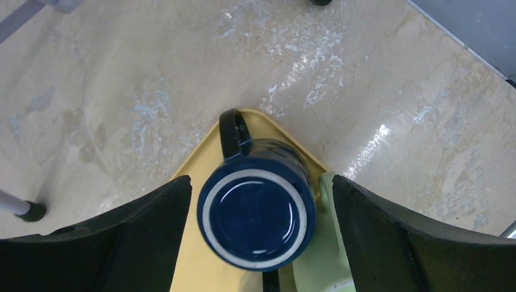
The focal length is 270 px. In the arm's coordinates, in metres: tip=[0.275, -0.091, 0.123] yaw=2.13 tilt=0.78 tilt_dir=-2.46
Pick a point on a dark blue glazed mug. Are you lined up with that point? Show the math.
Dark blue glazed mug: at (255, 205)
Spot straight below the gripper: (264, 188)
Gap right in the image ≈ -0.007 m
Gap up in the image ≈ -0.012 m
Image right, in the arm's axes = (cos(yaw), sin(yaw)) = (cos(2.13), sin(2.13)) = (-0.531, 0.848)
Image up, in the arm's axes = (-sin(yaw), cos(yaw)) = (-0.848, -0.531)
Move = gap right × image right + gap up × image up = -0.007 × (-0.531, 0.848) + (-0.012) × (-0.848, -0.531) = (0.014, 0.000) m
Target = tip + move = (0.275, -0.091) + (0.014, 0.000) = (0.289, -0.091) m
Distance to move = √(0.014² + 0.000²) = 0.014 m
Lined up (within 0.02 m)? 0.014 < 0.02, so yes
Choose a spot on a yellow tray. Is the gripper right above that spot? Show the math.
Yellow tray: at (203, 275)
Spot straight below the gripper: (264, 188)
Gap right in the image ≈ -0.076 m
Gap up in the image ≈ -0.113 m
Image right, in the arm's axes = (cos(yaw), sin(yaw)) = (cos(2.13), sin(2.13)) = (-0.531, 0.848)
Image up, in the arm's axes = (-sin(yaw), cos(yaw)) = (-0.848, -0.531)
Move = gap right × image right + gap up × image up = -0.076 × (-0.531, 0.848) + (-0.113) × (-0.848, -0.531) = (0.136, -0.004) m
Target = tip + move = (0.275, -0.091) + (0.136, -0.004) = (0.411, -0.095) m
Distance to move = √(0.136² + (-0.004)²) = 0.136 m
Lined up (within 0.02 m)? 0.136 ≥ 0.02, so no
